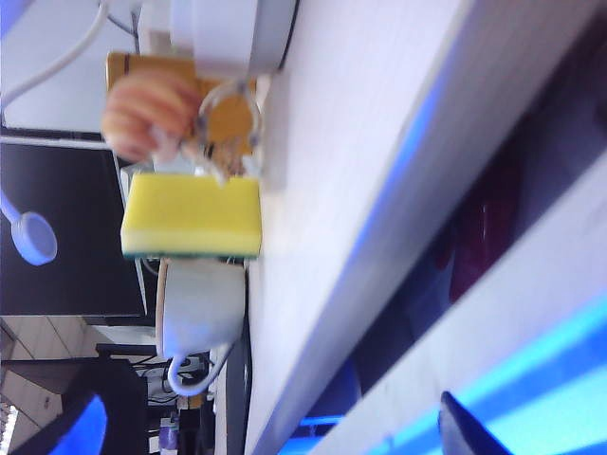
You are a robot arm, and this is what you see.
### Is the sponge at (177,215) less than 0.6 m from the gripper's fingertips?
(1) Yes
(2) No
(1)

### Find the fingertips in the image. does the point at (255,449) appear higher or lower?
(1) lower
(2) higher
(1)

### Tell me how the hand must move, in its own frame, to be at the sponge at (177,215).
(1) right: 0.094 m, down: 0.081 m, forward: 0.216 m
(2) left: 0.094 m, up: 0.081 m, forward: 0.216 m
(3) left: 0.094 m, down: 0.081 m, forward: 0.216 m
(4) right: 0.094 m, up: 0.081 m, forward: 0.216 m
(3)

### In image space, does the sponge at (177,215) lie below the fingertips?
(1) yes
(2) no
(2)

